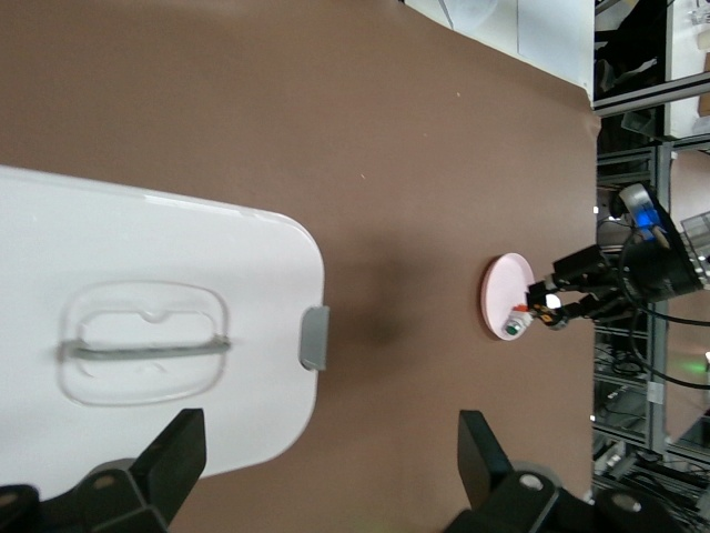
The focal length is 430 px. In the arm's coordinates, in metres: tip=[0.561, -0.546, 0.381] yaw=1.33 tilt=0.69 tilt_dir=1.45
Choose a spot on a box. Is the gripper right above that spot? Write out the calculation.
Box: at (145, 333)
Going straight down, the gripper lands at: (165, 350)
Error right in the image ≈ -0.013 m
Error up in the image ≈ 0.014 m
Image right, in the arm's axes = (cos(yaw), sin(yaw)) = (cos(1.33), sin(1.33)) = (0.238, 0.971)
Image up, in the arm's axes = (-sin(yaw), cos(yaw)) = (-0.971, 0.238)
Move = error right × image right + error up × image up = -0.013 × (0.238, 0.971) + 0.014 × (-0.971, 0.238) = (-0.017, -0.009) m
Target = tip + move = (0.561, -0.546) + (-0.017, -0.009) = (0.544, -0.555) m
Distance to move = √((-0.017)² + (-0.009)²) = 0.019 m
Lined up (within 0.02 m)? 0.019 < 0.02, so yes
